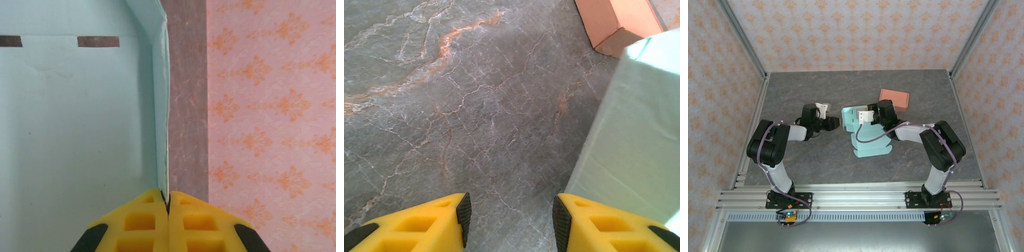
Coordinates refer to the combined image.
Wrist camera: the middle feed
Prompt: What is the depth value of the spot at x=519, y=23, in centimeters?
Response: 20.4 centimeters from the camera.

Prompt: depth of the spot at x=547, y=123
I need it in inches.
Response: Roughly 6.9 inches.

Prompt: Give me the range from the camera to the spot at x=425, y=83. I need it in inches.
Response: Approximately 5.1 inches.

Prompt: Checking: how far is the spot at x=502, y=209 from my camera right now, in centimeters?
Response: Roughly 12.8 centimeters.

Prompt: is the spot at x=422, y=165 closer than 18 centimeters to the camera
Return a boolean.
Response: True

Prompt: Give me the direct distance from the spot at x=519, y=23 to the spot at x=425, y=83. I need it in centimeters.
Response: About 12.3 centimeters, straight-line.

